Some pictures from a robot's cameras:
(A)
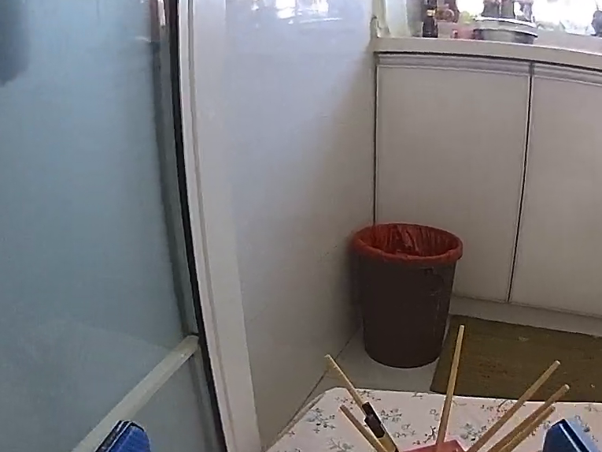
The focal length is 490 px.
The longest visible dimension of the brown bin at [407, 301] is 372 millimeters.
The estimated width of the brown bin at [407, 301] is 240 millimeters.
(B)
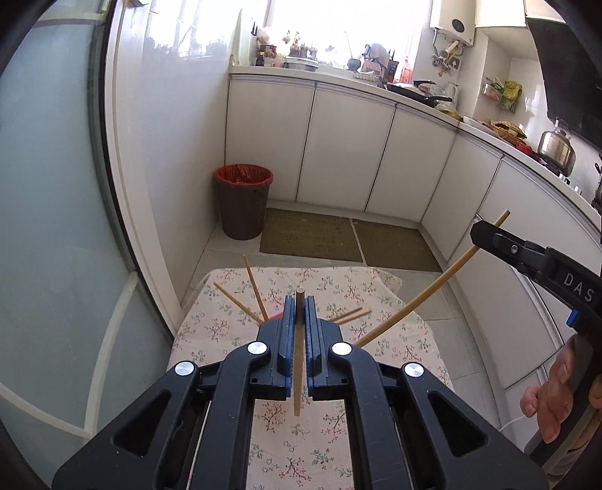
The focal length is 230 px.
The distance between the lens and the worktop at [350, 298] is 570 millimeters.
